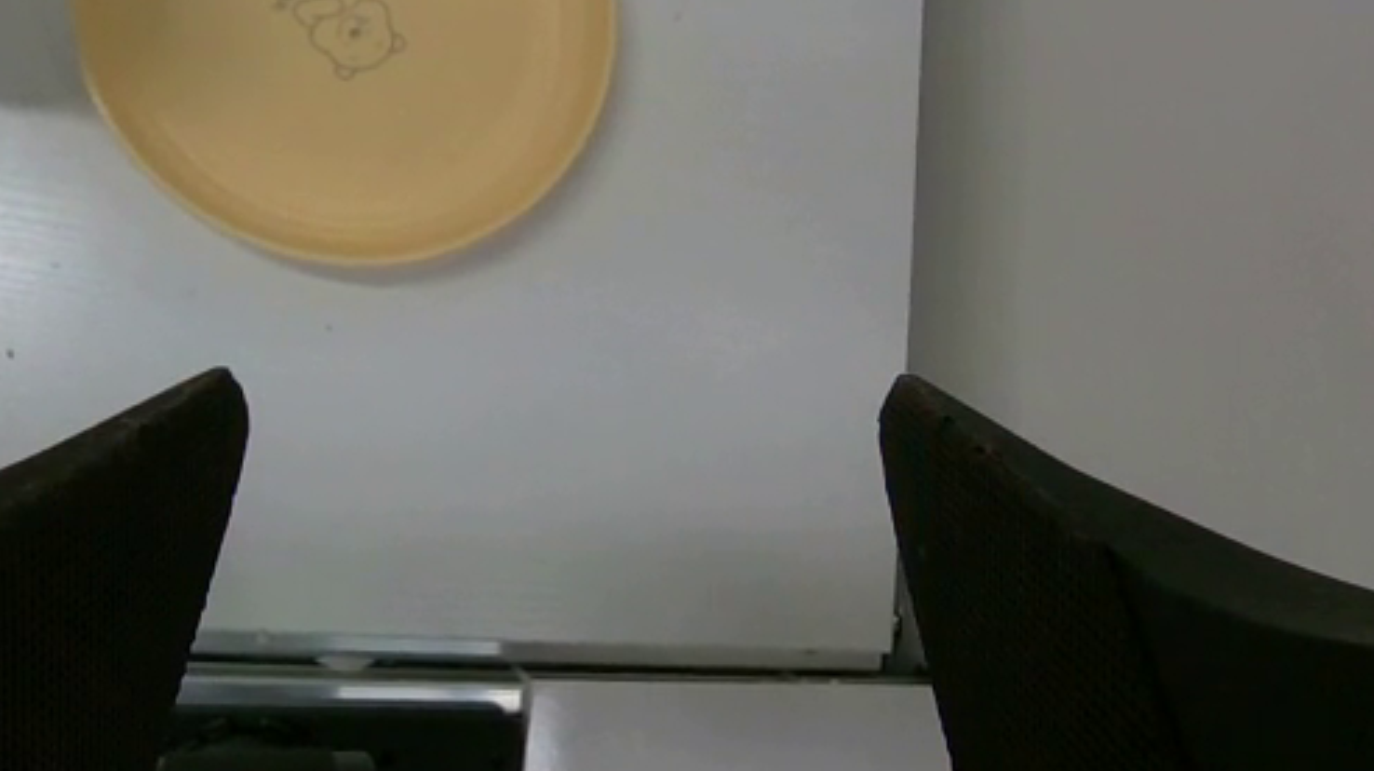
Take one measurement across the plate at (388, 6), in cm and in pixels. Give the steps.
True span ≈ 19.8 cm
Edges: (74, 6), (612, 6)
Apparent span = 612 - 74 = 538 px
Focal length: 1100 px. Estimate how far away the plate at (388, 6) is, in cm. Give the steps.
Depth = focal length * true span / apparent span = 1100 * 19.8 / 538 = 40.5 cm
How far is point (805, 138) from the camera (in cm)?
47.9
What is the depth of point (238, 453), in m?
0.146
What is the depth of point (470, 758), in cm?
40.2
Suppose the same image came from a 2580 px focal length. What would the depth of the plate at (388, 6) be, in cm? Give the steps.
Depth = focal length * true span / apparent span = 2580 * 19.8 / 538 = 95.0 cm
